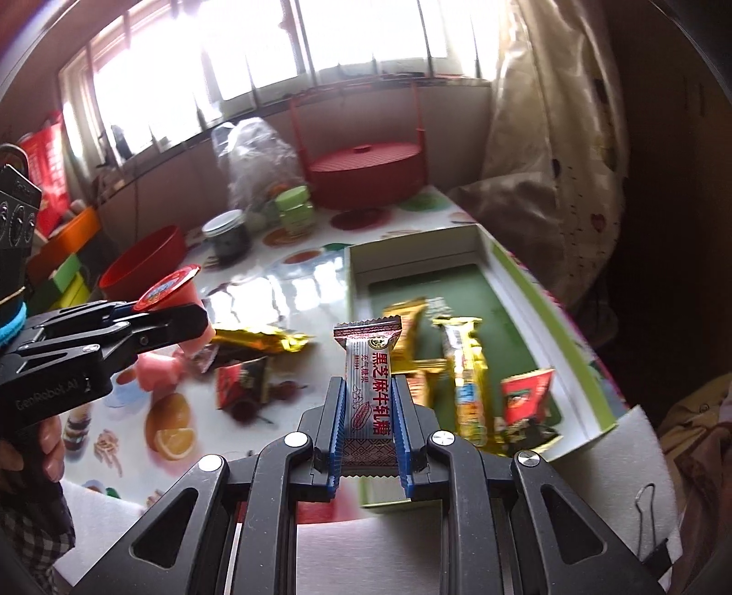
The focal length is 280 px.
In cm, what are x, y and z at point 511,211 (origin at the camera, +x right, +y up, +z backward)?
(31.5, 21.5, -52.0)

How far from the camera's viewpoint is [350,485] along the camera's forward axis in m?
0.153

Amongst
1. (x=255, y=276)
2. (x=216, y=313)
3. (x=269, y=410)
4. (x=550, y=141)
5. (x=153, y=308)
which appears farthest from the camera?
(x=550, y=141)

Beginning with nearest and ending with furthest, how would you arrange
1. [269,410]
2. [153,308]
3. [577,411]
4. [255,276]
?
[153,308] → [577,411] → [269,410] → [255,276]

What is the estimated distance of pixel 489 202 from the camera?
1.814ft

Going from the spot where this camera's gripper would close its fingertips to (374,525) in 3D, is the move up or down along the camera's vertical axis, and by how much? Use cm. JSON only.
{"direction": "down", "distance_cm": 8.7}

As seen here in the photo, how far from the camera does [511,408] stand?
148mm

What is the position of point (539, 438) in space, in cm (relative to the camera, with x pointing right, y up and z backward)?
(9.7, -7.1, -12.4)

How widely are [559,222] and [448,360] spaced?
19.09 inches

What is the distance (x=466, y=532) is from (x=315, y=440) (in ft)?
0.168

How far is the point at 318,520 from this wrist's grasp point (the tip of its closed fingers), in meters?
0.098

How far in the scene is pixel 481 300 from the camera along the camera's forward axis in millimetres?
241

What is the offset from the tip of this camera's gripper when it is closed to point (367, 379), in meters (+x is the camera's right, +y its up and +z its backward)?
(0.000, 0.009, 0.016)

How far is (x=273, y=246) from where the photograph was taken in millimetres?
404

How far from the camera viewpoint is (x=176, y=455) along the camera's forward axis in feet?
0.583

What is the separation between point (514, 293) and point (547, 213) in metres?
0.396

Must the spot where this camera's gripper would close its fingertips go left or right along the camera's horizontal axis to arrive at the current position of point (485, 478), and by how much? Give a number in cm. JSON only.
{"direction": "right", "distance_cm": 3.0}

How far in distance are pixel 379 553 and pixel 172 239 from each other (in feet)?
1.802

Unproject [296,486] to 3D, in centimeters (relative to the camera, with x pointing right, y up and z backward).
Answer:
(-1.8, -4.7, -6.3)

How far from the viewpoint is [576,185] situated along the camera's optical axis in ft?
1.345

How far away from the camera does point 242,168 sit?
40.8 cm

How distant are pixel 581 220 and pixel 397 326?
1.830 ft

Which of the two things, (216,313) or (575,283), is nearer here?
(216,313)

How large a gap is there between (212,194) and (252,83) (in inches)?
11.31

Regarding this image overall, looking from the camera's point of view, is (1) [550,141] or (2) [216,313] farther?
(1) [550,141]

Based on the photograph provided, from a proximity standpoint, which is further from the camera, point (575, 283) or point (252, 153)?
point (575, 283)

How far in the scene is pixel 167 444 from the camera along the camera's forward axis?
186mm
